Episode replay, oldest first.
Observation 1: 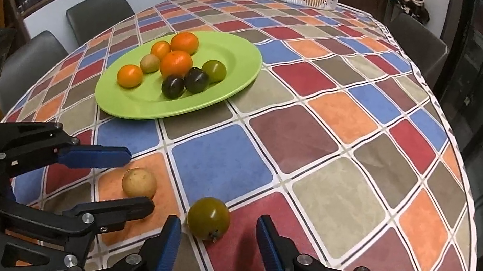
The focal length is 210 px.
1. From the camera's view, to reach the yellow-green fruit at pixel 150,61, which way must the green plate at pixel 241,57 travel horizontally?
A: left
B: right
A: left
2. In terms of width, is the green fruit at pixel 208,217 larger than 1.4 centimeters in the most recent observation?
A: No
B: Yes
B: Yes
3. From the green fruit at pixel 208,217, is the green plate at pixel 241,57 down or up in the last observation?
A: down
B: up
B: up
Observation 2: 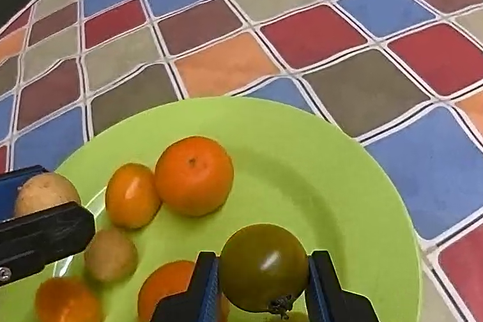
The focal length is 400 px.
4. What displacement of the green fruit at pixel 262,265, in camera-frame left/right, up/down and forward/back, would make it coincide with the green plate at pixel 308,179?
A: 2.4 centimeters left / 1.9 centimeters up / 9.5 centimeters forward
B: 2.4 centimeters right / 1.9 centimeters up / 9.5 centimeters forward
B: 2.4 centimeters right / 1.9 centimeters up / 9.5 centimeters forward
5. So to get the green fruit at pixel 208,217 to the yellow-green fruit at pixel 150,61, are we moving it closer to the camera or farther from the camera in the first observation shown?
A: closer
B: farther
B: farther
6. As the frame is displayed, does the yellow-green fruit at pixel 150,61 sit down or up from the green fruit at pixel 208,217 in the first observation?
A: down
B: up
B: up
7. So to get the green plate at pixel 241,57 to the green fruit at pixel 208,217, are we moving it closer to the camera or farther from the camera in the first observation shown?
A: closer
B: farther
A: closer
